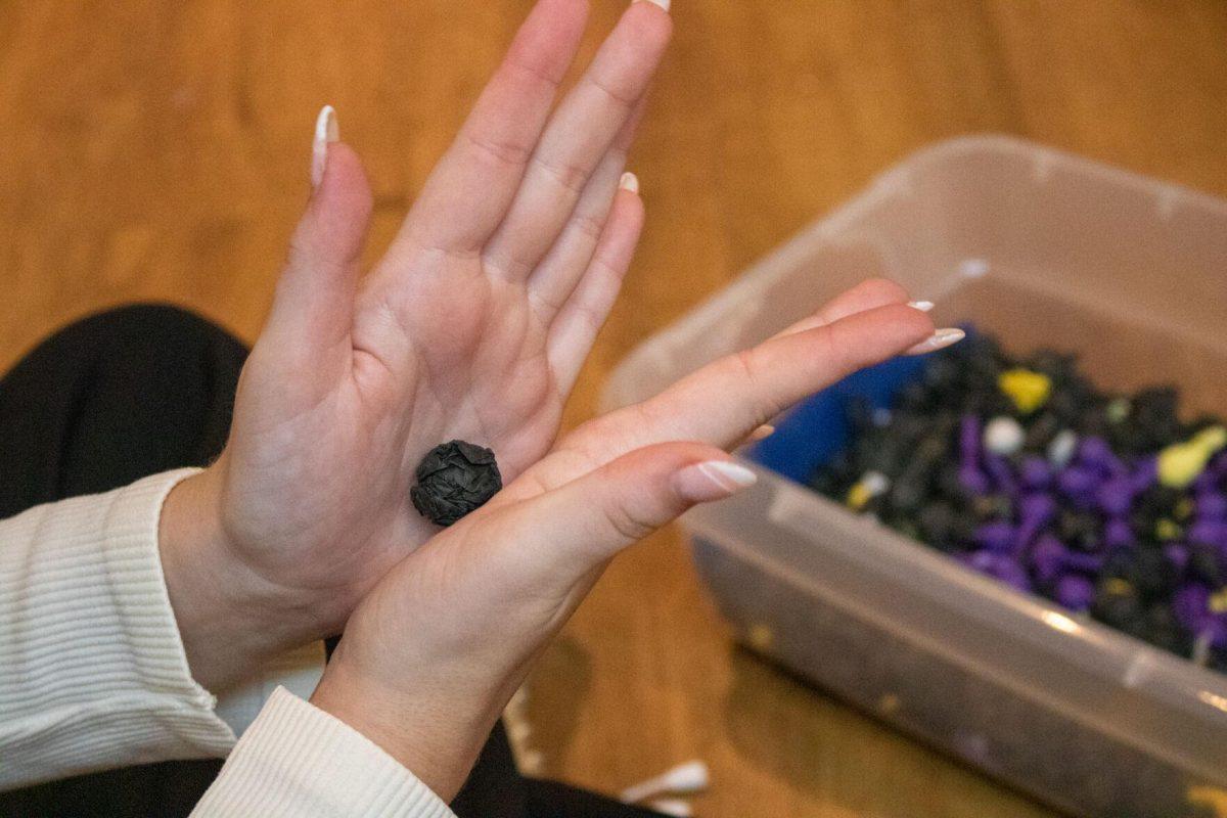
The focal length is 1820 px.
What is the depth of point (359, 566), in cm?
52.8
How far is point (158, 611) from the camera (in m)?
0.532
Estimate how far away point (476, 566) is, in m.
0.475
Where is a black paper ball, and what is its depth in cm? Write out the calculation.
Location: (454, 481)
Edge pixels: (416, 508), (493, 454)
Size in pixels = √((493 − 416)² + (508 − 454)²) = 94 px
True size ≈ 2.7 cm
Distance from the camera = focal length × true size / size in pixels = 1820 × 2.7 / 94 = 52.3 cm
